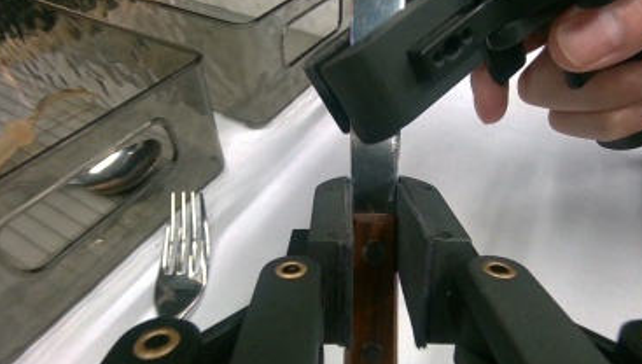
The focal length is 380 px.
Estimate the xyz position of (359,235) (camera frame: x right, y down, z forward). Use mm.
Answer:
(9, 13, 90)

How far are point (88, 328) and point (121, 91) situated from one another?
0.15 m

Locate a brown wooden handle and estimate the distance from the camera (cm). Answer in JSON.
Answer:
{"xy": [371, 273], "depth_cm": 8.8}

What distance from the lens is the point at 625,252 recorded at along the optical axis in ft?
0.66

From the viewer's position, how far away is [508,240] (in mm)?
207

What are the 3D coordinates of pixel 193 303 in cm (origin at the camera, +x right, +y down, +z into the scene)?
(-6.0, 5.8, 18.2)

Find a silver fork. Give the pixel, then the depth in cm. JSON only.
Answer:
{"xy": [181, 247], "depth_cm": 20.5}

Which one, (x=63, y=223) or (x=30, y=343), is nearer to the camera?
(x=30, y=343)

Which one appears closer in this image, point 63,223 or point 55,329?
point 55,329

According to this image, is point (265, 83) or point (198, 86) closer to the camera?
point (198, 86)

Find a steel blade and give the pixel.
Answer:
(373, 163)

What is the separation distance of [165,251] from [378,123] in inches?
6.08

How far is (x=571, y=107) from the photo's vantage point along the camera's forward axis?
0.16 metres

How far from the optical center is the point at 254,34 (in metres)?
0.23

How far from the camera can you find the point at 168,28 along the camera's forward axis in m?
0.25

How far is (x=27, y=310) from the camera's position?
0.531 feet

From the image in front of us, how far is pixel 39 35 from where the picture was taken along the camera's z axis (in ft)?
0.89

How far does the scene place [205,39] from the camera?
0.24 m

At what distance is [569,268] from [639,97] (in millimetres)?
97

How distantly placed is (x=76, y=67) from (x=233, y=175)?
0.14 meters
